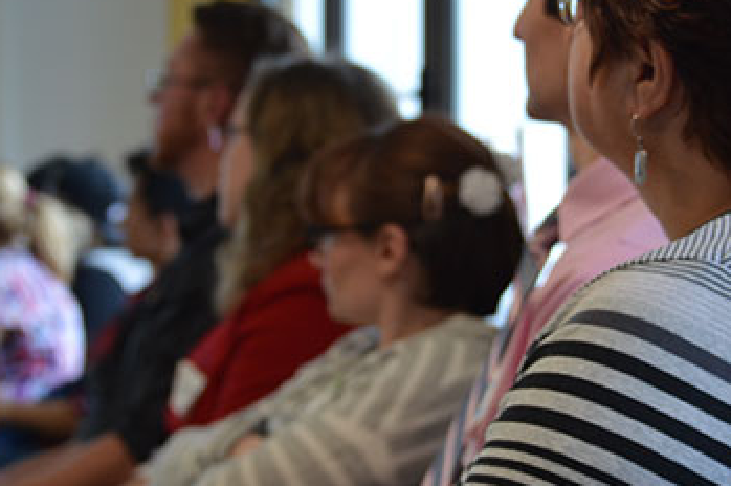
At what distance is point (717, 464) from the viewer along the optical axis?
0.77 meters

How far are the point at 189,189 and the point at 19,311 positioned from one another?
1078 millimetres

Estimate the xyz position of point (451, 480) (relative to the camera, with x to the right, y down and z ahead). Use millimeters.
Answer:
(85, 235, 1401)

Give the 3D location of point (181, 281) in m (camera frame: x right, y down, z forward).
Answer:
(-0.36, 0.08, 2.80)

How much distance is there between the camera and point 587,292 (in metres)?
0.88

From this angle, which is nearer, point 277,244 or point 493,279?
point 493,279

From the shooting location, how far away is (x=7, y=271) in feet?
13.8

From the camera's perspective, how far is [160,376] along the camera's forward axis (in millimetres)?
2691

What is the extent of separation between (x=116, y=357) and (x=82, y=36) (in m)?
4.71

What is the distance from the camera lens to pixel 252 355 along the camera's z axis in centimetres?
226

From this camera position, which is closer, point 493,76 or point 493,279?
point 493,279

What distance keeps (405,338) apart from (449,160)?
9.7 inches

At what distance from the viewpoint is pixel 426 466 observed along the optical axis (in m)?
1.72

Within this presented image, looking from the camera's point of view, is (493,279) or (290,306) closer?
(493,279)

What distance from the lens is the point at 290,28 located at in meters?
3.12

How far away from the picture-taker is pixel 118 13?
758 centimetres

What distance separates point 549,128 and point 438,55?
1.23 metres

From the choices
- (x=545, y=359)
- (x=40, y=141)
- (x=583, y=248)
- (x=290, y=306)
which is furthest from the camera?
(x=40, y=141)

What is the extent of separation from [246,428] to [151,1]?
19.4 ft

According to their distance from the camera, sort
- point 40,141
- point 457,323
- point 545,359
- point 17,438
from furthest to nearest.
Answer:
point 40,141 > point 17,438 > point 457,323 > point 545,359

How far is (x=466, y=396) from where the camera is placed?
5.46ft

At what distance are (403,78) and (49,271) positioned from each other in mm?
1384

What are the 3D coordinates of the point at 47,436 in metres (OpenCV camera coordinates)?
(-0.83, 0.50, 3.67)
